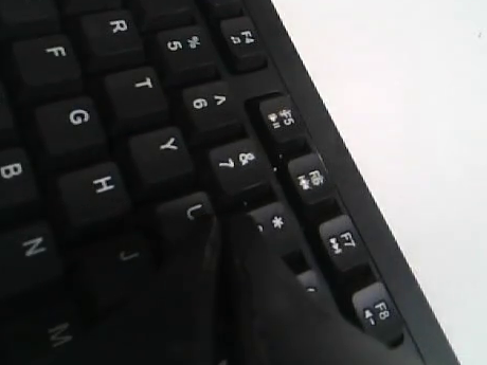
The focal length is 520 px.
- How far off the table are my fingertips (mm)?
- around 32 mm
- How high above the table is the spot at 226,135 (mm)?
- around 24 mm
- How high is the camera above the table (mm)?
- around 147 mm
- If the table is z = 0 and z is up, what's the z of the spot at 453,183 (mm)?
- around 0 mm
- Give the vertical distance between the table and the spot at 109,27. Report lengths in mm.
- around 26 mm
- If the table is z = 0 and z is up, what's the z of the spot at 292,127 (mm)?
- around 27 mm
